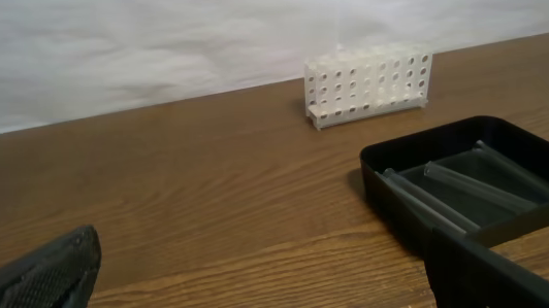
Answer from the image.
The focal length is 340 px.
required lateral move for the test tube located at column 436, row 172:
right
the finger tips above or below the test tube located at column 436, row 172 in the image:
below
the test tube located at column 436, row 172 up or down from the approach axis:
down
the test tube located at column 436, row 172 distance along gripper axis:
9.9 inches
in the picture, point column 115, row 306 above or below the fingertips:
below
